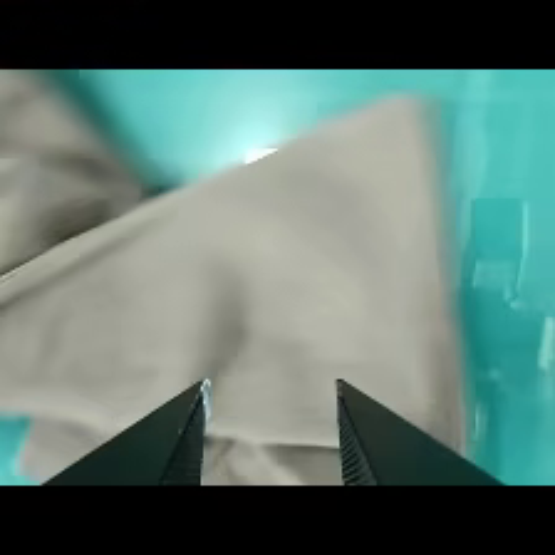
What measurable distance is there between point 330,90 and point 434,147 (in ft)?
0.174

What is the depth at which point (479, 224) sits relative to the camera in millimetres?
241

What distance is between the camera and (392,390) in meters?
0.262

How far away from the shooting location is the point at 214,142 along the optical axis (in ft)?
0.914

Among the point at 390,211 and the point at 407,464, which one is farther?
the point at 390,211

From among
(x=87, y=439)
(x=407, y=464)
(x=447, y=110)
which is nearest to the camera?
(x=407, y=464)

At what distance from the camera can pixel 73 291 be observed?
317 millimetres

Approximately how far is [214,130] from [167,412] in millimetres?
178

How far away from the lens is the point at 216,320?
28.9 centimetres

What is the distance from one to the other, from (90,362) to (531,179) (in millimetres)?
235

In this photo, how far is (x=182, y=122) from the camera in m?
0.283

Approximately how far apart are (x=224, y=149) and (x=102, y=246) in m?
0.083

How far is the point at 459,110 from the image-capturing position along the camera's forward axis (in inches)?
9.36

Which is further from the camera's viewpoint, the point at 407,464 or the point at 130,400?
the point at 130,400

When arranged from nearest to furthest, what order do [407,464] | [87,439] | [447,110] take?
[407,464], [447,110], [87,439]

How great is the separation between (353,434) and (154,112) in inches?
7.95

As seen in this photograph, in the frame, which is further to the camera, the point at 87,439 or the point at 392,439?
the point at 87,439

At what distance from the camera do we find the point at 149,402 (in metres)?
0.309

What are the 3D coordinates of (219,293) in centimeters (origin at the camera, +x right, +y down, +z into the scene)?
(-1.1, -0.7, 28.6)

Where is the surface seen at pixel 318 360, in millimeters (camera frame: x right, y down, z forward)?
(37, 25, 273)

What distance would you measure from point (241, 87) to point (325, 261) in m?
0.092

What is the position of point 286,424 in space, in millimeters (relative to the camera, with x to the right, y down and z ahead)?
(22, 58, 283)

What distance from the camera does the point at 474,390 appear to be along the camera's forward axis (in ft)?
0.820
